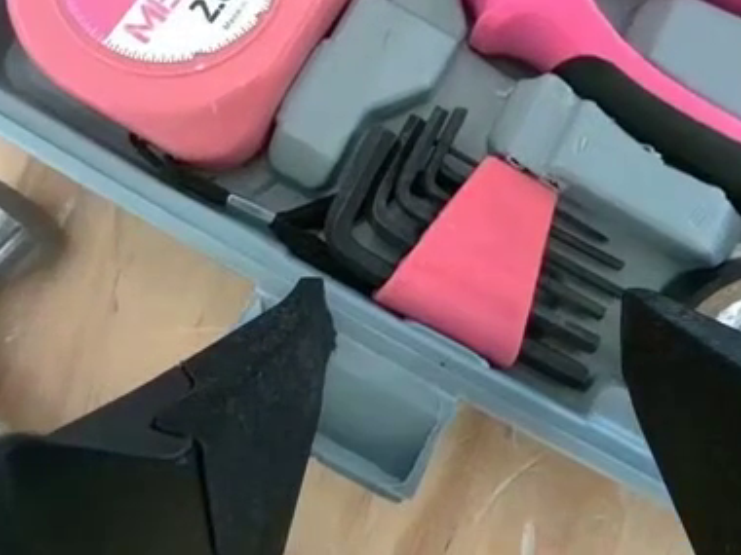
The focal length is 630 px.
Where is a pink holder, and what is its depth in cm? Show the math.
Pixel: (453, 236)
Edges: (443, 332), (526, 174)
Size in pixels = √((526 − 443)² + (332 − 174)²) = 178 px
Actual size ≈ 3.3 cm
Depth = focal length × actual size ÷ size in pixels = 630 × 3.3 ÷ 178 = 11.7 cm
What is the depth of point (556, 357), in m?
0.115
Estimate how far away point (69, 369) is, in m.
0.129
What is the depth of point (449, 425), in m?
0.134
